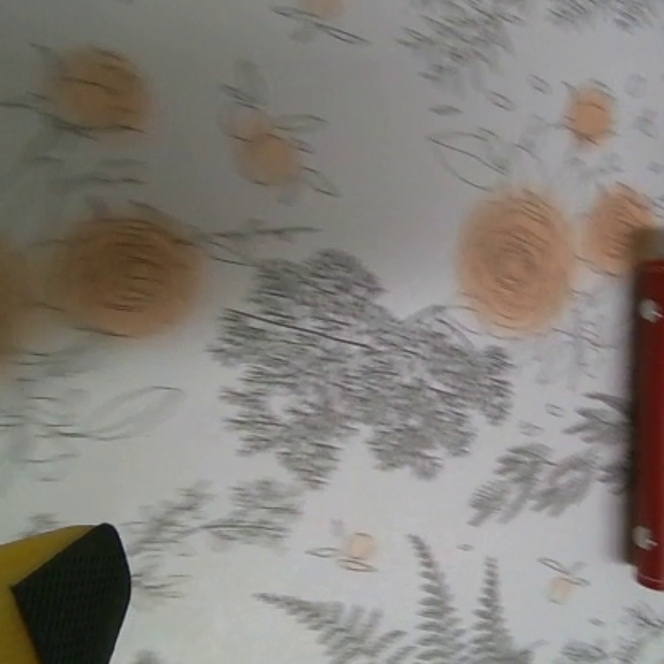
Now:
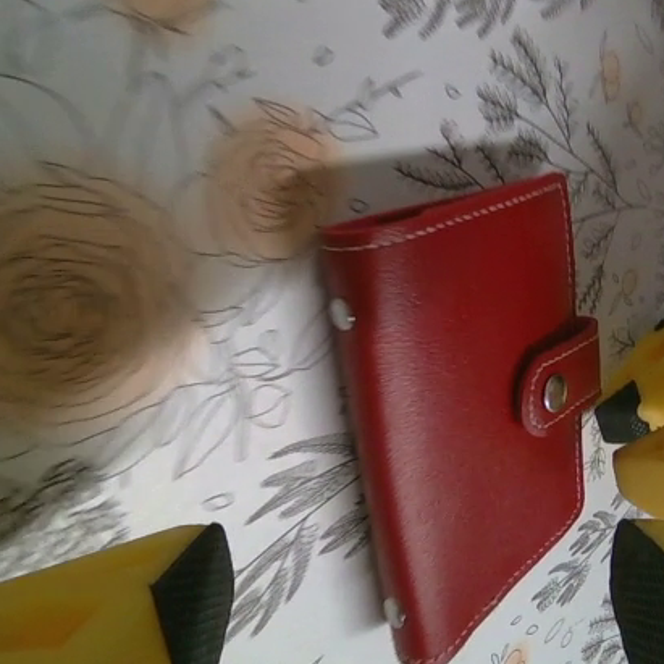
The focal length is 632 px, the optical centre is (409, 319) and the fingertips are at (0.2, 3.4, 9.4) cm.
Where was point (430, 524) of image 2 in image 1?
out of view
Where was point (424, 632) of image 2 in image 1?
[663, 560]
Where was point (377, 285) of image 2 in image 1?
out of view
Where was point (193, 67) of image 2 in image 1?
[594, 160]
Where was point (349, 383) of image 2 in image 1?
[640, 365]
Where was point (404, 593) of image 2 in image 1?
[656, 521]
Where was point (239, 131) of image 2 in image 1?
[609, 197]
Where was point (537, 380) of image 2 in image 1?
out of view
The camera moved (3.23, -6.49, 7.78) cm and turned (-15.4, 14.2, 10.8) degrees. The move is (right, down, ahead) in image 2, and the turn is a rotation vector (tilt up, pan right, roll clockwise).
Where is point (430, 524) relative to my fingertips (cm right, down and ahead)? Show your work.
Match in image 1: out of view, so can't triangulate
Depth ≈ 14.0 cm
Right of the camera = (x - centre x) × depth / focal length = (430 - 409) × 14.0 / 632 = 0.5 cm
Down from the camera = (y - centre y) × depth / focal length = (524 - 319) × 14.0 / 632 = 4.5 cm
Offset = (right, down, depth) - fingertips = (0.5, 4.5, 14.0) - (0.2, 3.4, 9.4) = (0.3, 1.1, 4.6) cm
Would closing now pinch that exact spot? no
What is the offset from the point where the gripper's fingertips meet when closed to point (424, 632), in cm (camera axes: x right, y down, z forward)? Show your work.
Match in image 1: (663, 560)
Lens distortion: small
With the camera's turn undone = (663, 560) rotated by (15.4, -14.2, -10.8) degrees = (506, 339)
Parallax in y = 339 - 632 = -293 px
Pixels from centre = 339 - 319 = 20 px
Depth = (focal length × move down - pixels from centre × move ahead) / parallax = (632 × (-6.49) - 20 × 7.78) / (-293) = (-4101.68 - 155.6) / (-293) = -4257.28 / (-293) = 14.5 cm
Right of the camera = (x - centre x) × depth / focal length = (424 - 409) × 14.5 / 632 = 0.3 cm
Down from the camera = (y - centre y) × depth / focal length = (632 - 319) × 14.5 / 632 = 7.2 cm
Offset = (right, down, depth) - fingertips = (0.3, 7.2, 14.5) - (0.2, 3.4, 9.4) = (0.1, 3.8, 5.1) cm
Would closing now pinch that exact spot? no
